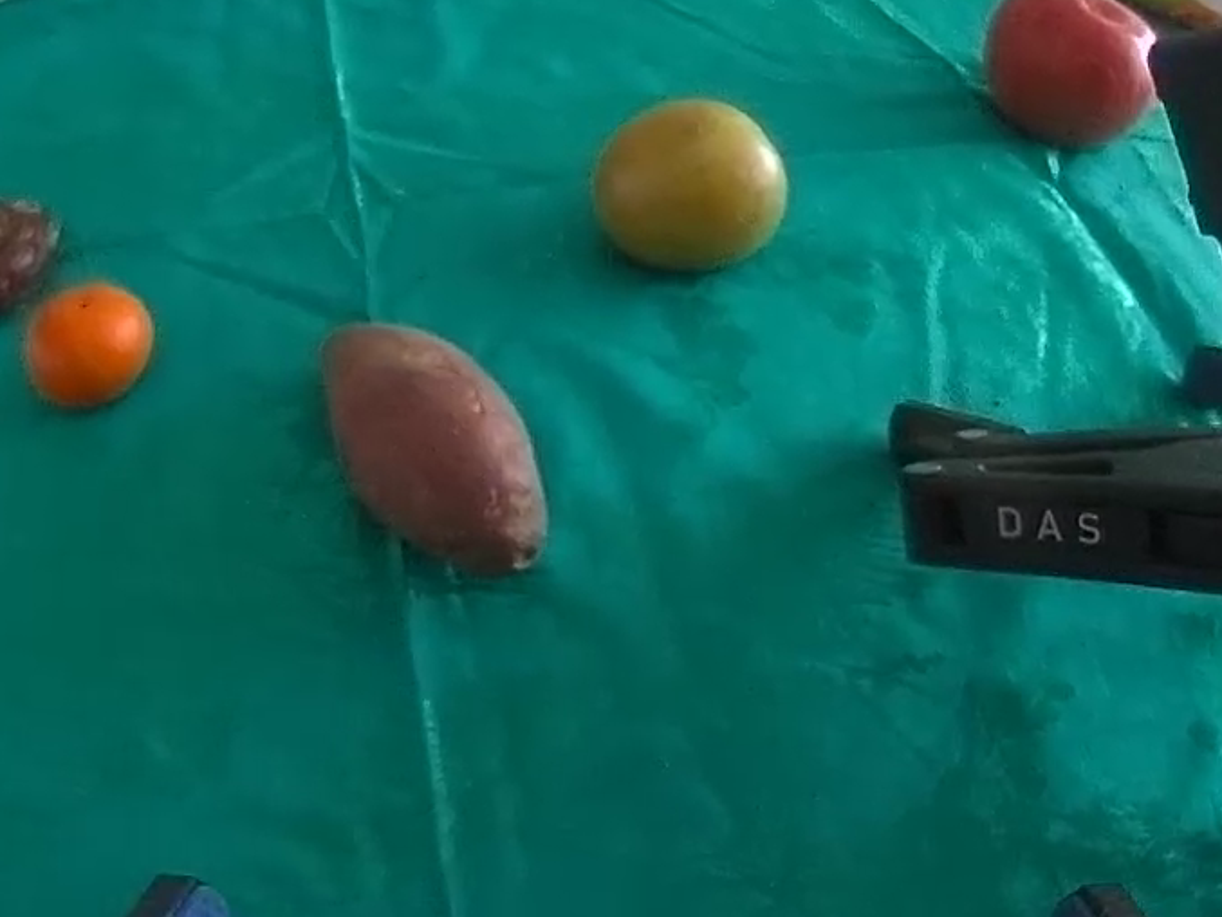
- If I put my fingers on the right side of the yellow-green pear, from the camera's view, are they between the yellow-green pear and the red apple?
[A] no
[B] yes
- B
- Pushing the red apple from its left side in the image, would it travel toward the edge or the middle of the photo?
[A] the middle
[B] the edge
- B
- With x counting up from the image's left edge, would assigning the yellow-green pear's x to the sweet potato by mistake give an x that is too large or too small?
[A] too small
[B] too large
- B
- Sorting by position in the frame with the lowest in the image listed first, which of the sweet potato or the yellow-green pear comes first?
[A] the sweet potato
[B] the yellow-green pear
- A
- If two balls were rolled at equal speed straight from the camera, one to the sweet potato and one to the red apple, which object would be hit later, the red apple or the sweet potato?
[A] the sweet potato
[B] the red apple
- B
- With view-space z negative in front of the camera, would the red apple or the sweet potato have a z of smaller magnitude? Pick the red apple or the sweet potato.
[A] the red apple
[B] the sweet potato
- B
